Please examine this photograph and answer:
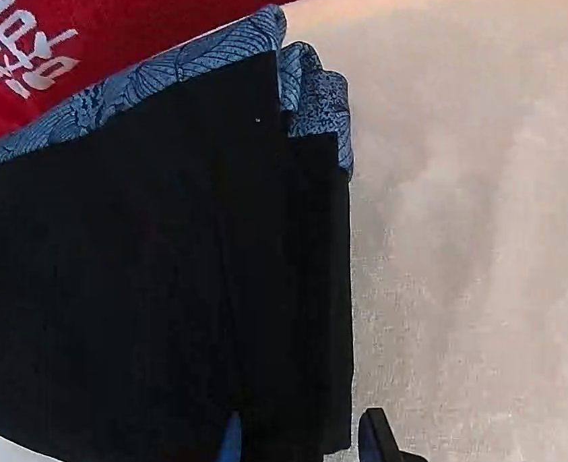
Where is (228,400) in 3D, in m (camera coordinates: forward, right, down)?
(0.126, -0.019, 0.054)

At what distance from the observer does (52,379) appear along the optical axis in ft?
0.522

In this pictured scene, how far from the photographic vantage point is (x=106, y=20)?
0.837 feet

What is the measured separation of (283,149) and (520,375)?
122mm

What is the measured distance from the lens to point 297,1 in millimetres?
240

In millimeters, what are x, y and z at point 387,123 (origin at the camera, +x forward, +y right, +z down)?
(194, 49, -54)

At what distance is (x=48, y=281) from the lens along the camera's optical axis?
0.588ft

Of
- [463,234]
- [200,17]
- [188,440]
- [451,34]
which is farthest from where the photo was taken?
[200,17]

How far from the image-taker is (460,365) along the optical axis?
14.5cm

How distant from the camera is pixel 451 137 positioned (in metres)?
0.178

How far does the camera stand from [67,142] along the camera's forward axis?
0.206m

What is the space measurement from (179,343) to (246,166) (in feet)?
0.218

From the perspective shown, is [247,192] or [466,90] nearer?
[247,192]

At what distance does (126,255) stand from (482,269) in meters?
0.144

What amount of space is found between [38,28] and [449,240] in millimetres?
323

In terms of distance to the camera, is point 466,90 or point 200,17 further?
point 200,17

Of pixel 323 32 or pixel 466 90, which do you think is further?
pixel 323 32

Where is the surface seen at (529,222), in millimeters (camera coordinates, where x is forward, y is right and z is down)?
(152, 101, -8)

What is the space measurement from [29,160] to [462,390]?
0.849 ft

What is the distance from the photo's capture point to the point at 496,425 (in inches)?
5.15

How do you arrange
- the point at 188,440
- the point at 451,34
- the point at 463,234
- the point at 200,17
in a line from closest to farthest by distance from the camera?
1. the point at 188,440
2. the point at 463,234
3. the point at 451,34
4. the point at 200,17

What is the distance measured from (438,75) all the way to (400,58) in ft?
0.078

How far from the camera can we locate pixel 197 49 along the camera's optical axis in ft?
0.554
